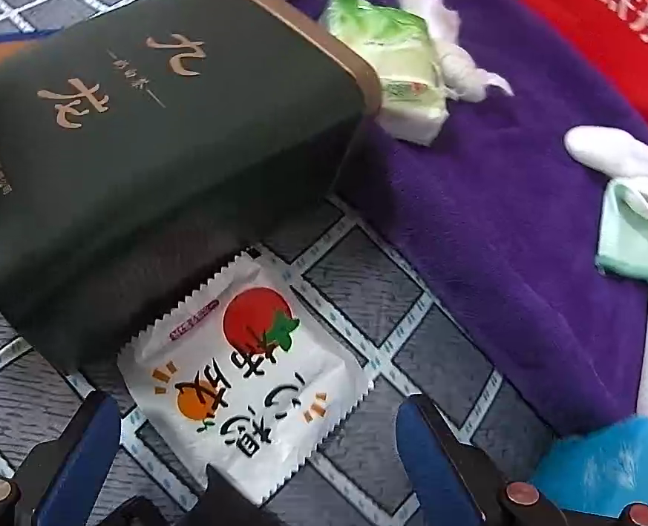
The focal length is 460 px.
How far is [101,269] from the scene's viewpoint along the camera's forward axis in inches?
3.56

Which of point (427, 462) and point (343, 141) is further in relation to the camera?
point (343, 141)

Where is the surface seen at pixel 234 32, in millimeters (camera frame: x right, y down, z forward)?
(-24, -68, 120)

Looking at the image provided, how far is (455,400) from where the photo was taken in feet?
0.52

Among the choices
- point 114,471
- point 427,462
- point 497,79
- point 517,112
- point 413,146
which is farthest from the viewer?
point 517,112

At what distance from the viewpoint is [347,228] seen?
17.5 cm

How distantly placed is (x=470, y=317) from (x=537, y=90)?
18.1 cm

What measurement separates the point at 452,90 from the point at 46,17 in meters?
0.22

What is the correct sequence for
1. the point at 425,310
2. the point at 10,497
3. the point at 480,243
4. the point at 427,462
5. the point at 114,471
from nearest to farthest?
the point at 10,497, the point at 427,462, the point at 114,471, the point at 480,243, the point at 425,310

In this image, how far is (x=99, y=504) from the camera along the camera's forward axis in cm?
11.0

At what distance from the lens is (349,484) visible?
13.5 cm

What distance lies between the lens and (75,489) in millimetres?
70

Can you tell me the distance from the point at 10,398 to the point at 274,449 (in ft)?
0.28

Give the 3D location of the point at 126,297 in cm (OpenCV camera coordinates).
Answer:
(-5.1, 0.9, 11.0)

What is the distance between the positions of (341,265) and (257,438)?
0.226 ft

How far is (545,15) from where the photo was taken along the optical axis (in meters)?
0.25

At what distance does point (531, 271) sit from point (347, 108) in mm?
116

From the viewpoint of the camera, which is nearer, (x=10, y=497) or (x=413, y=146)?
(x=10, y=497)

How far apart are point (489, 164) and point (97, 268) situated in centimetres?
18.4

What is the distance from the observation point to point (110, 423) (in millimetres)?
93

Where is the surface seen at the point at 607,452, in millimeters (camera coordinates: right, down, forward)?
(95, 59, 119)

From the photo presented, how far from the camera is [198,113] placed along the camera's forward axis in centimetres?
10.3

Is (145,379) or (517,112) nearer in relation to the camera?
(145,379)
